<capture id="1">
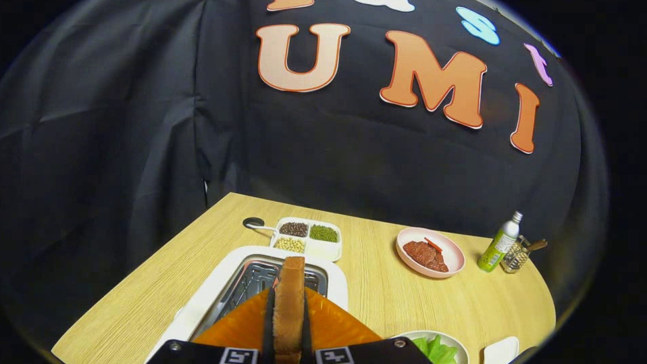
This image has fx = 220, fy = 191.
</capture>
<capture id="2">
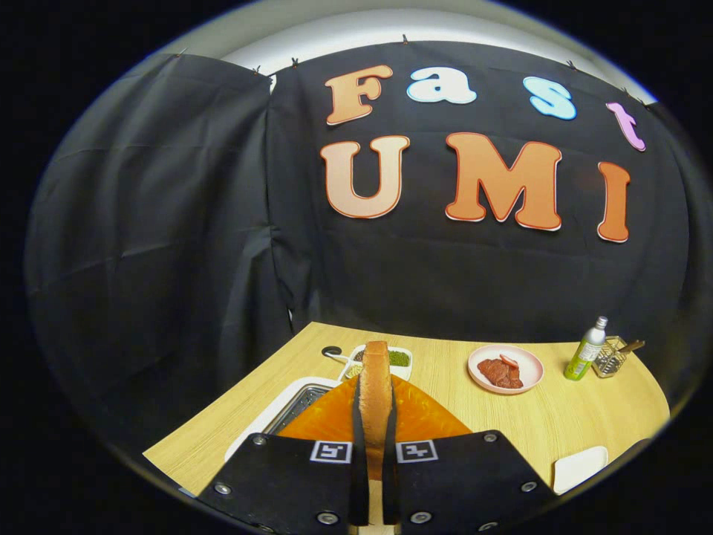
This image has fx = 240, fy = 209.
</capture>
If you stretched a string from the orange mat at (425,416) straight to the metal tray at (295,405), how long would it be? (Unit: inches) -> About 9.0 in
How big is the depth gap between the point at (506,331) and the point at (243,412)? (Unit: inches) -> About 12.0 in
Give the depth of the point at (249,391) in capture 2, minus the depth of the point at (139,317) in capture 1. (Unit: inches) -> 10.1 in
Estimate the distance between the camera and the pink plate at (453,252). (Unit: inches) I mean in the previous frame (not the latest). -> About 20.0 in
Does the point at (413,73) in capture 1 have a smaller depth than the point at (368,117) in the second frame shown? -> Yes
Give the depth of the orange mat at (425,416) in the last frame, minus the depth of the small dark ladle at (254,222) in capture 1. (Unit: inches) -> -17.1 in
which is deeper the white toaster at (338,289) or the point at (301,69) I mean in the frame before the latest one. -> The point at (301,69)
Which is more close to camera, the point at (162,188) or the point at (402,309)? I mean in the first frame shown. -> The point at (402,309)
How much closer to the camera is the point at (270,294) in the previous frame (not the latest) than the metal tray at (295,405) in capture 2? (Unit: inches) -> 5.2 in
